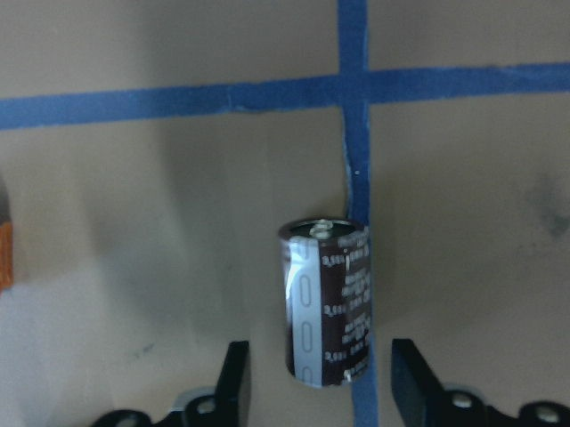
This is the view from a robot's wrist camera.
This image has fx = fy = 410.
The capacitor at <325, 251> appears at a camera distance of 0.12 meters.
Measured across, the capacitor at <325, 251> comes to 0.03 meters.
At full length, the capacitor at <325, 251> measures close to 0.05 meters.
